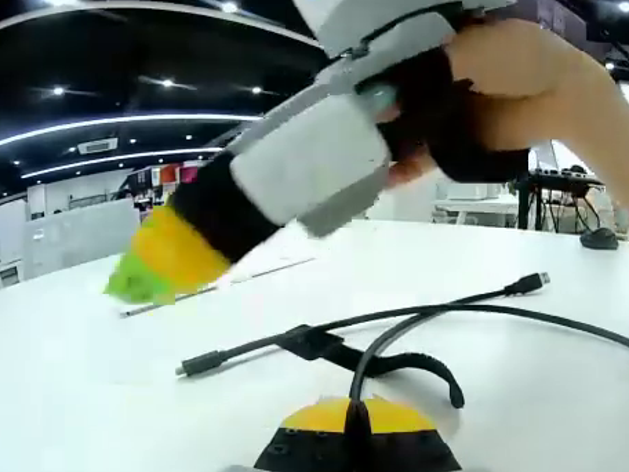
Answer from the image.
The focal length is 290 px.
<question>What's the depth to the spot at pixel (338, 137)? No need to be exact. Say it as you would aloud.</question>
<answer>Six centimetres.</answer>
<question>How far from the camera would you say the spot at pixel (388, 10) is? No need to be exact. Say it as you would aloud.</question>
<answer>Seven centimetres.</answer>
<question>Report the depth value at the spot at pixel (199, 446). No need to be exact. Say it as you would aloud.</question>
<answer>Ten centimetres.</answer>
<question>Which of the spot at pixel (144, 127) and the spot at pixel (371, 342) is the camera farther from?</question>
<answer>The spot at pixel (144, 127).</answer>
<question>What distance separates the spot at pixel (418, 300) from the camera? No need to be exact. Say it as you would aloud.</question>
<answer>Twenty-five centimetres.</answer>
<question>Range to the spot at pixel (391, 232)? No need to be exact. Say it as you would aloud.</question>
<answer>Sixty-five centimetres.</answer>
<question>Length of the straight line joining the spot at pixel (338, 137) and the spot at pixel (388, 10)? No need to be exact. Say it as you would aloud.</question>
<answer>Five centimetres.</answer>
